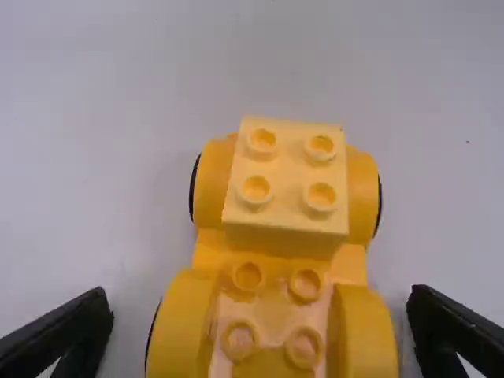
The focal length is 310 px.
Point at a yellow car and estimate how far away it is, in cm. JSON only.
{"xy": [190, 335], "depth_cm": 6.7}
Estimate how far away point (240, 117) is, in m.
0.150
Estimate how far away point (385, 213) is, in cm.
12.3
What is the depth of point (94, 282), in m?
0.107
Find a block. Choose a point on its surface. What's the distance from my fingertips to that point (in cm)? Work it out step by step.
Where the fingertips would meet: at (260, 303), depth ≈ 9.5 cm
Block: at (287, 178), depth ≈ 8.3 cm
Forward = object depth - fingertip depth = 8.3 - 9.5 = -1.2 cm
Right of the fingertips ≈ 0.7 cm
Down from the fingertips ≈ -3.8 cm
Straight-line distance = √(forward² + right² + down²) = √((-1.2)² + 0.7² + (-3.8)²) = 4.0 cm
